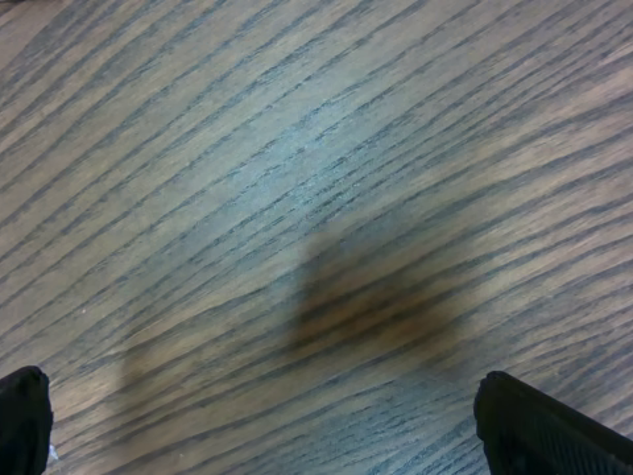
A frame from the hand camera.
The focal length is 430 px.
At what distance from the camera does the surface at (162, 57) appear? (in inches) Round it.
It's roughly 5 inches from the lens.

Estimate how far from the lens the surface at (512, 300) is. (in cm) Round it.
It's roughly 14 centimeters from the lens.

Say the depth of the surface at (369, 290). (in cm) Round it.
I'd estimate 14 centimeters.

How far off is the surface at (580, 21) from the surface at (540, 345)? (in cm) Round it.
~10 centimeters

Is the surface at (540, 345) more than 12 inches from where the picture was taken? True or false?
False.

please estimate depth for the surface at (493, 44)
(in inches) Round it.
I'd say 5 inches.

